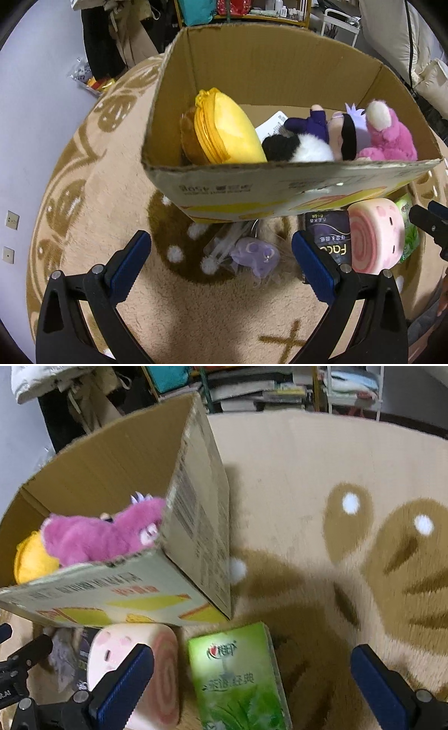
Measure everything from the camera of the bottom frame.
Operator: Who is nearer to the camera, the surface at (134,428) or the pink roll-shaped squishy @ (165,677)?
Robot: The pink roll-shaped squishy @ (165,677).
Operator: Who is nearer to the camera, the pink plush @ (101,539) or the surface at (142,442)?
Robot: The pink plush @ (101,539).
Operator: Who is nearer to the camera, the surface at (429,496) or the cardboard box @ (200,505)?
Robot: The cardboard box @ (200,505).
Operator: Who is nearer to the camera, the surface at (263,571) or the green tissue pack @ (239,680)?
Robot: The green tissue pack @ (239,680).
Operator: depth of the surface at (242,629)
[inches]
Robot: About 5.3 in.
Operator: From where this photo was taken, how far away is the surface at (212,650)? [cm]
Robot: About 13.5 cm.
